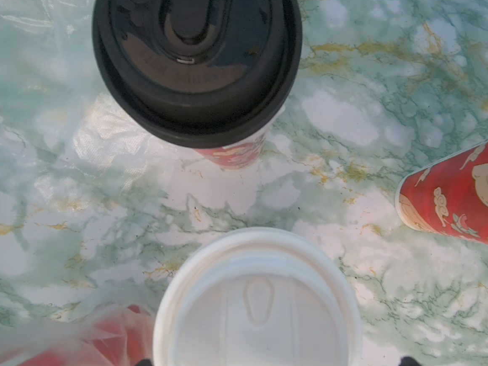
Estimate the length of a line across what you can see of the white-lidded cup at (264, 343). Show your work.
Actual span ~ 8.4 cm
Endpoints: (155, 324), (359, 360)
Apparent span = sqrt((359 - 155)**2 + (360 - 324)**2) = 207 px
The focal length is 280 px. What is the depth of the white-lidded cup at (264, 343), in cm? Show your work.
Distance = focal length * actual span / apparent span = 280 * 8.4 / 207 = 11.4 cm
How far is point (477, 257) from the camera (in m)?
0.303
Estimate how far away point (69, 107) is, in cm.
27.8
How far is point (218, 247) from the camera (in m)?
0.113
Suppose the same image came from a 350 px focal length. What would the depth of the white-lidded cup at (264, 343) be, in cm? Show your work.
Distance = focal length * actual span / apparent span = 350 * 8.4 / 207 = 14.2 cm
